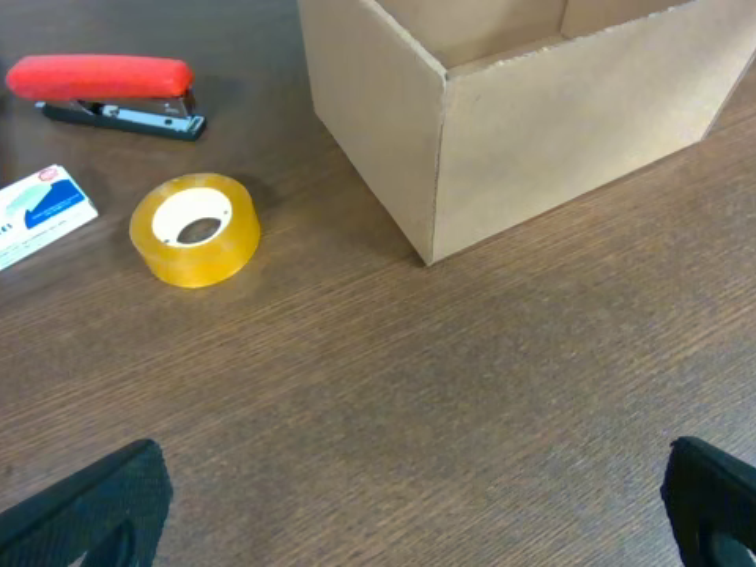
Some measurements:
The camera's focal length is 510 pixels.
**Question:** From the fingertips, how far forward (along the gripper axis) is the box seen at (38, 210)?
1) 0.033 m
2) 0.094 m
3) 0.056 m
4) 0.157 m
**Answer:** 4)

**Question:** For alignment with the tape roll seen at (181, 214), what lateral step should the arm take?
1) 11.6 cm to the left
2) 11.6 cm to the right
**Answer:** 1)

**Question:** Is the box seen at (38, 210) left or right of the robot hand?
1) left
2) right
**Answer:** 1)

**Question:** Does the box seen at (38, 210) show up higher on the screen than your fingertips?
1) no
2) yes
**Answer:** 2)

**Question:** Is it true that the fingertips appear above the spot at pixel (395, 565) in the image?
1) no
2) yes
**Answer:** 2)

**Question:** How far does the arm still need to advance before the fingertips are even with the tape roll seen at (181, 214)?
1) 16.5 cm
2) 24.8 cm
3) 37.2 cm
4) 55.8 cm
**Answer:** 1)

